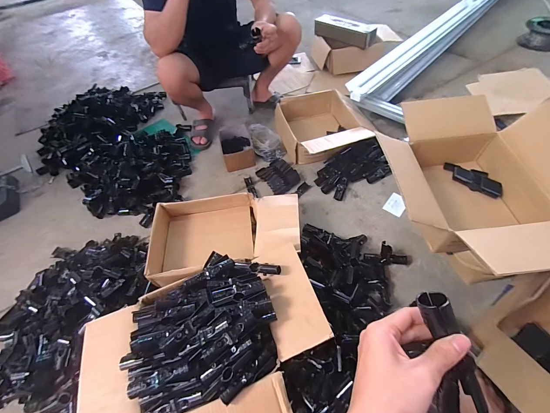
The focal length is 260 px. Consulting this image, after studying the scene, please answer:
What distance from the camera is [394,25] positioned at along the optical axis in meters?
1.83

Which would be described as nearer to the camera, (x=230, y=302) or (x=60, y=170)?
(x=230, y=302)

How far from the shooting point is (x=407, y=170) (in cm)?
67.2

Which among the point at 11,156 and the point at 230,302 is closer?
the point at 230,302

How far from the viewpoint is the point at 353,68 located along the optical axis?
1.51 metres

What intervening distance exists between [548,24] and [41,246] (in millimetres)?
2764

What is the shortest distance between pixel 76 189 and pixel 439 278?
1.47 m

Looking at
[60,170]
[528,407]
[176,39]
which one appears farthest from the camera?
[60,170]

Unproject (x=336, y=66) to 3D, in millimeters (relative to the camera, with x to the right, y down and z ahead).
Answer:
(361, -817, 1505)

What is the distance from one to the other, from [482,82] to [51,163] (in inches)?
79.38

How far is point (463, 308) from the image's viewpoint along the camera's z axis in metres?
0.80

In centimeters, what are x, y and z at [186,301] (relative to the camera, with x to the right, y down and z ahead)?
(-21.9, 23.3, 66.6)

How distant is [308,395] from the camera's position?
0.64 meters

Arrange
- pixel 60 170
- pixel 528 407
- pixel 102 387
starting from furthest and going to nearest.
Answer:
pixel 60 170
pixel 102 387
pixel 528 407

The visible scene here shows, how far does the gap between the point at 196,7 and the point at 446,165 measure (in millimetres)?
1157

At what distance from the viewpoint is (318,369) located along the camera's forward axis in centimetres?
65.1

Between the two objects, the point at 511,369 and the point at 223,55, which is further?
the point at 223,55

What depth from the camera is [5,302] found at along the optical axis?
0.89 m

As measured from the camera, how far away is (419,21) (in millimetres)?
1902

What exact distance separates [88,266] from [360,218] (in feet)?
3.12

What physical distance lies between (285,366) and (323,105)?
44.41 inches

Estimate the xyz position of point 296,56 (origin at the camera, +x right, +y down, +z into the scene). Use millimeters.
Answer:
(147, -990, 1696)

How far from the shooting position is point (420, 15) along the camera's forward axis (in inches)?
76.99
